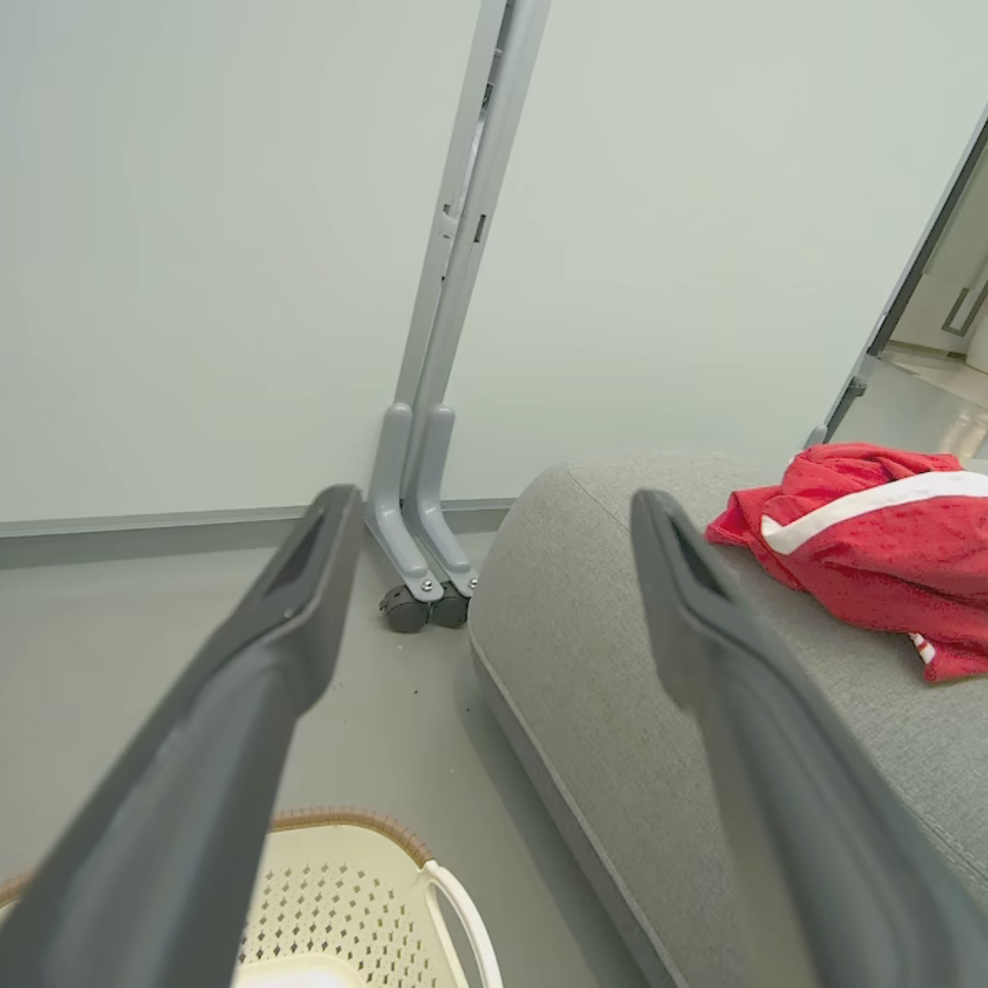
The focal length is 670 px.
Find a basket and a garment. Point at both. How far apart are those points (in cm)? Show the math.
Basket: at (345, 921), depth ≈ 49.0 cm
Garment: at (869, 530), depth ≈ 41.8 cm
Offset in the image plane ≈ 45.4 cm
Depth offset = 49.0 − 41.8 = 7.2 cm
Total distance = √(offset in the image plane² + depth offset²) = √(45.4² + 7.2²) = 46.0 cm
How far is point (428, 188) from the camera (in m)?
0.780
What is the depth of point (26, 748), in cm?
59.2
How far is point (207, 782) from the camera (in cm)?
6.2
